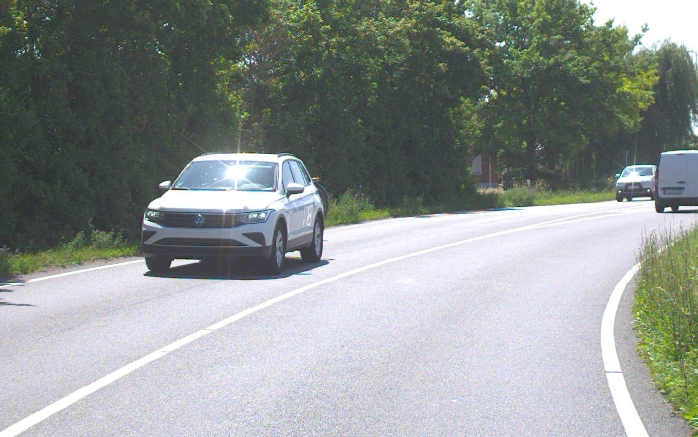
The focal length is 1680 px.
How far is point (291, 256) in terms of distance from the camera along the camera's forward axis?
2285 centimetres

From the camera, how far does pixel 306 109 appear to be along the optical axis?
145ft

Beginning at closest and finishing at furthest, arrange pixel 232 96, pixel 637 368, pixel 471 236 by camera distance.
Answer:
1. pixel 637 368
2. pixel 471 236
3. pixel 232 96

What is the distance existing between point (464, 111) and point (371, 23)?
1311 cm

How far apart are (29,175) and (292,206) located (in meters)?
5.79

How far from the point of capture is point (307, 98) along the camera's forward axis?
146ft

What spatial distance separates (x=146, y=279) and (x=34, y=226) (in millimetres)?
6839

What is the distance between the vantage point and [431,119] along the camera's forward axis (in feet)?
179

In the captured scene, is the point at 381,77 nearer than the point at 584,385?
No

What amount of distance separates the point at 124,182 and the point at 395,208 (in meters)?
12.7

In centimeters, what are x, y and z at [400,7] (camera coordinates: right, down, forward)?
(155, -629, 5024)

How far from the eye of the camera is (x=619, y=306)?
61.6 feet

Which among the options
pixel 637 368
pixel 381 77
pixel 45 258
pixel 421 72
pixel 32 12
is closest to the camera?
pixel 637 368

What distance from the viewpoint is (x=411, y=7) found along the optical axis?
5159cm

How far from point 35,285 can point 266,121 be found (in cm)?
2179

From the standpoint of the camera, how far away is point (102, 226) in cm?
2984

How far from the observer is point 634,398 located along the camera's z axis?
11.5m

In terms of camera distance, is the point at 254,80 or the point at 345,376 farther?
the point at 254,80

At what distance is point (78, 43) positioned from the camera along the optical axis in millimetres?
30226

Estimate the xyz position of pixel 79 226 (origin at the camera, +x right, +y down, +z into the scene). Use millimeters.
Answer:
(-4664, 131, 29134)

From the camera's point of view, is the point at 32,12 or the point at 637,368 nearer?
the point at 637,368

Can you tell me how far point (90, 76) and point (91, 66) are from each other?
352mm

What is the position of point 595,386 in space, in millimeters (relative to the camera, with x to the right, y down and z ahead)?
(1784, 1201, 12121)
